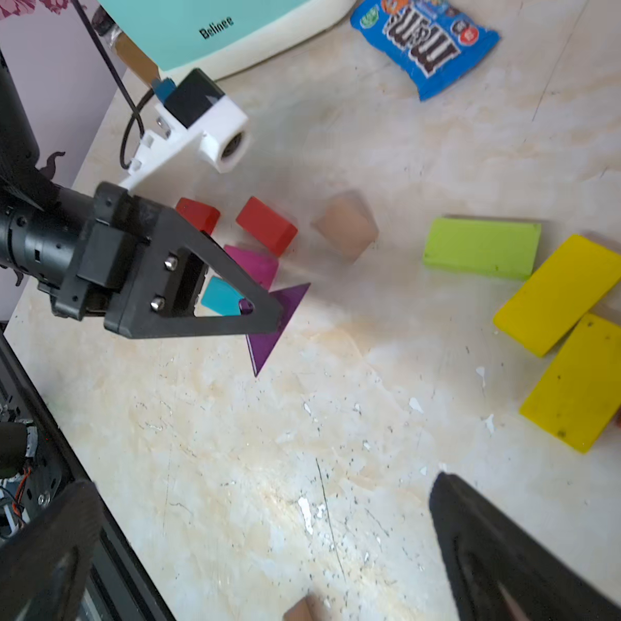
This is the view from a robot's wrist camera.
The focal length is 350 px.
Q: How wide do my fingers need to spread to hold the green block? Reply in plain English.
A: It's about 3.3cm across.
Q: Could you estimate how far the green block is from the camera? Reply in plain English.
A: Approximately 21.8cm.
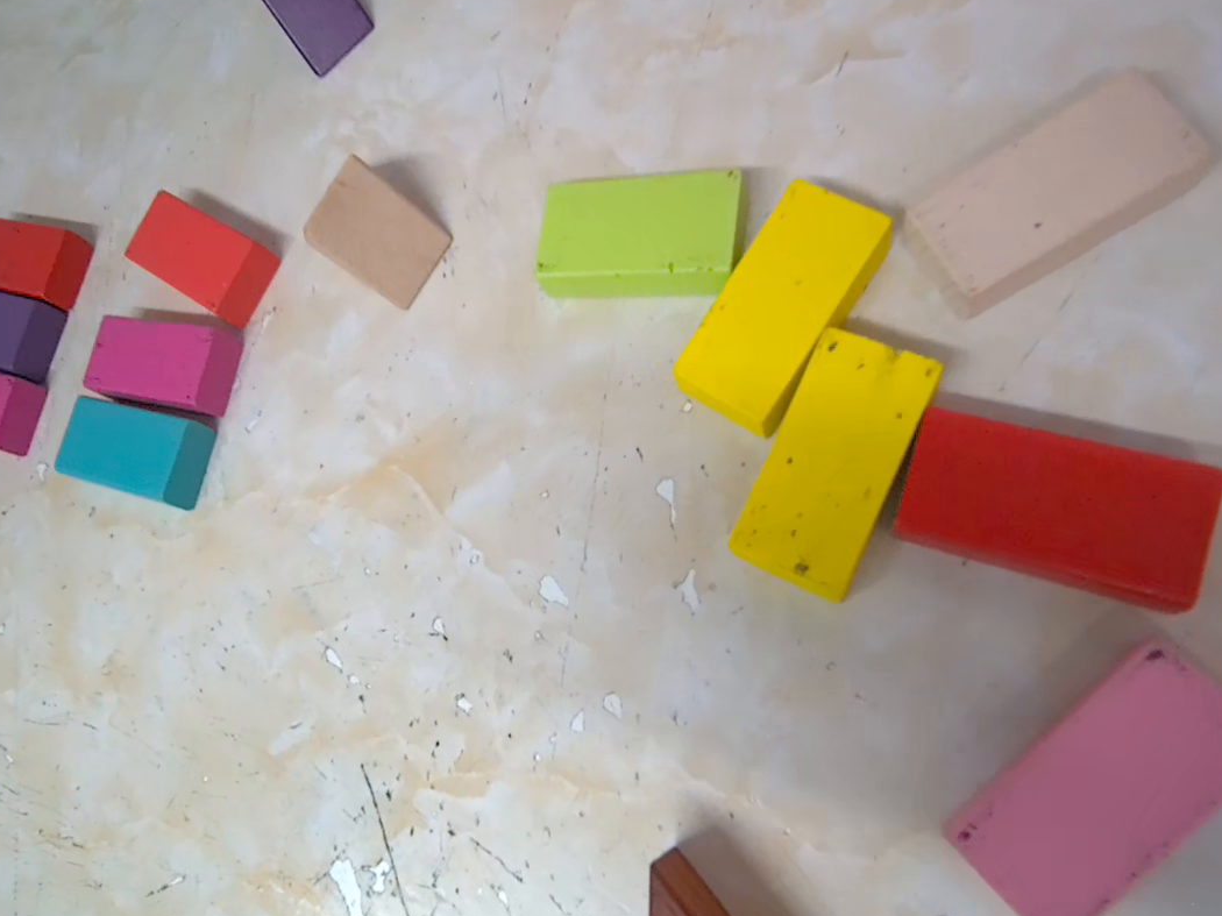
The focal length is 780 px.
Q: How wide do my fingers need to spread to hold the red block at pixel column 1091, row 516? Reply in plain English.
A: It's about 3.1cm across.
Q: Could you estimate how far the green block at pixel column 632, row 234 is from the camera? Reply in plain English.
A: Approximately 23.2cm.
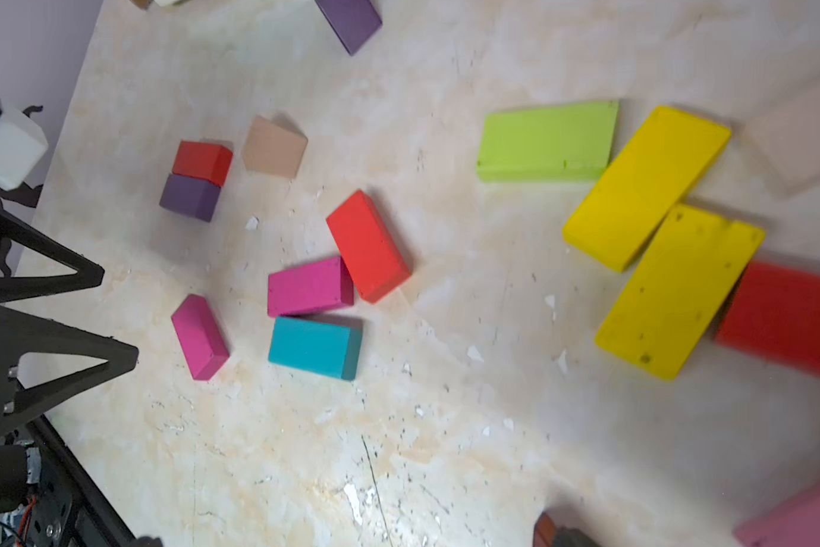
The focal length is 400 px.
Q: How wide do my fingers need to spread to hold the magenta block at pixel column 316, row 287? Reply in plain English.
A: It's about 3.1cm across.
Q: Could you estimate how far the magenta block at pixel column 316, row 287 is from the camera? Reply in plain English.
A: Approximately 25.6cm.
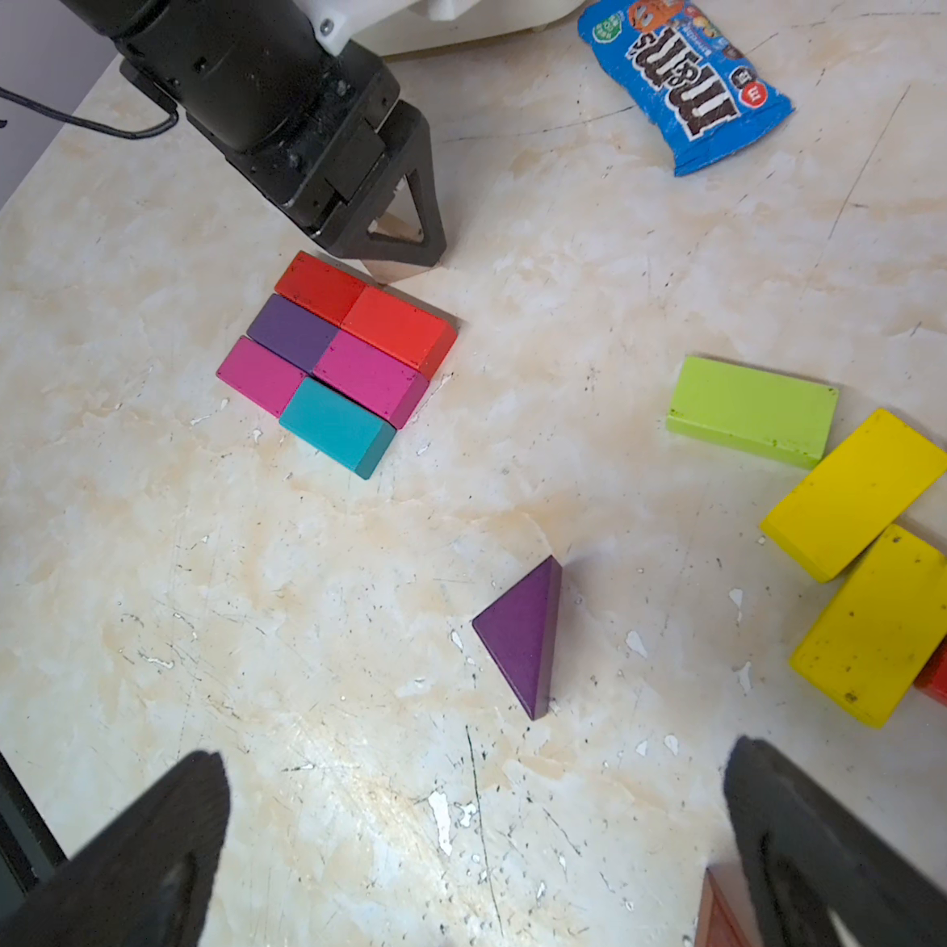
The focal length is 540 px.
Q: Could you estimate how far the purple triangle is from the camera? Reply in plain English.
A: Approximately 21.3cm.
